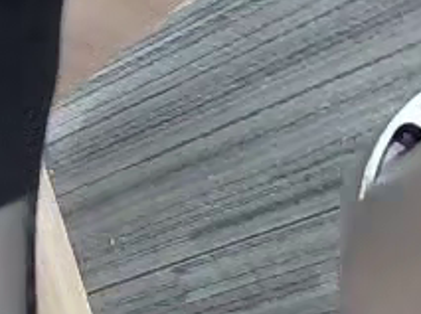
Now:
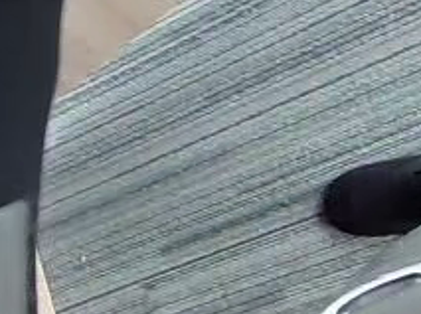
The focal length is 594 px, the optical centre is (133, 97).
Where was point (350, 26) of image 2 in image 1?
[390, 4]
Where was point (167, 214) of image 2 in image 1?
[196, 198]
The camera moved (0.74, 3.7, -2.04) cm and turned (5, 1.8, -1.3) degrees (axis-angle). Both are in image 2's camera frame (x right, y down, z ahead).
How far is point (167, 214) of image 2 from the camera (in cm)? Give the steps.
Same point in image 1: (196, 198)
Lens distortion: small
With the camera's turn undone = (196, 198) rotated by (-5, -1.8, 1.3) degrees = (175, 253)
Disparity in y = 253 - 214 = 39 px
Pixels from centre = 253 - 97 = 156 px
Depth = (focal length * move down - pixels from centre * move ahead) / disparity = (594 * 3.7 - 156 * (-2.04)) / 39 = (2197.8 - (-318.24)) / 39 = 2516.04 / 39 = 64.5 cm
